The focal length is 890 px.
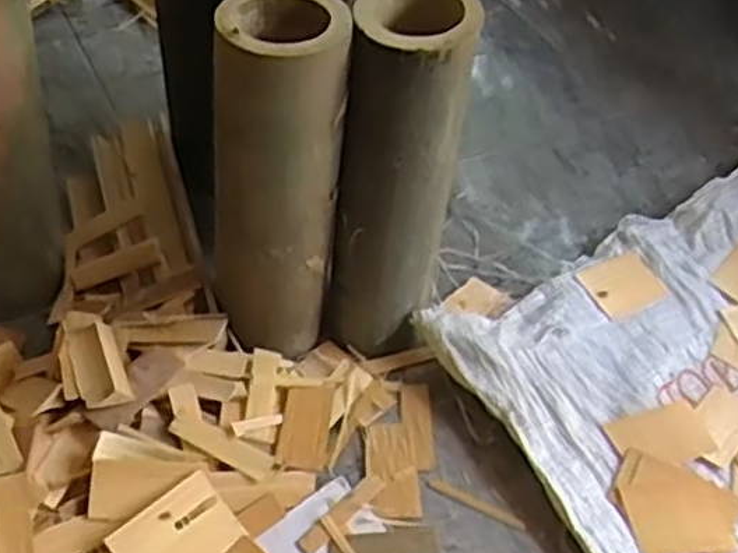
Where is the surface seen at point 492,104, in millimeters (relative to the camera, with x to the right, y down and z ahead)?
(131, -184, 949)

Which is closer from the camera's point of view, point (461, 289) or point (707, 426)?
point (707, 426)

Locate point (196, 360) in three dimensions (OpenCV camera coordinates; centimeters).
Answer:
(-12.1, 5.9, 62.4)

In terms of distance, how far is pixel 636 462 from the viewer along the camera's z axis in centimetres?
65.2

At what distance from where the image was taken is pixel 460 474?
0.64 metres

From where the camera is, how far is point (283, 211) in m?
0.57

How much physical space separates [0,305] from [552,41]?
2.276 ft

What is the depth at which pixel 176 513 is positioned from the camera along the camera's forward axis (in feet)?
1.83

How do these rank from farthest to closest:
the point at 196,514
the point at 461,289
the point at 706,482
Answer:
the point at 461,289 > the point at 706,482 > the point at 196,514

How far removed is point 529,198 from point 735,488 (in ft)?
1.05

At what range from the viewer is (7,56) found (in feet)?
1.82

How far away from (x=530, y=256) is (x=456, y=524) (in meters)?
0.27

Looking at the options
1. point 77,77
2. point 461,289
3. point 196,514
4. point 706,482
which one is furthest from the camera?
point 77,77

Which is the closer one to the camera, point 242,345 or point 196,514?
point 196,514

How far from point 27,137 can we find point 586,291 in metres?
0.46

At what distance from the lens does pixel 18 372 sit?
25.12 inches

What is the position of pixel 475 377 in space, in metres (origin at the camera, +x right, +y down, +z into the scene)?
(0.078, 0.074, 0.659)

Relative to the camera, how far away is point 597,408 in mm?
683

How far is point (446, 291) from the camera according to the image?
742 millimetres

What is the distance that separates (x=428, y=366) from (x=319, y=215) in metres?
0.16

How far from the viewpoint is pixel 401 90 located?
0.53 metres

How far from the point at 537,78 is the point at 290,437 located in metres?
0.55

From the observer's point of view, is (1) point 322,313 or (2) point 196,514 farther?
(1) point 322,313
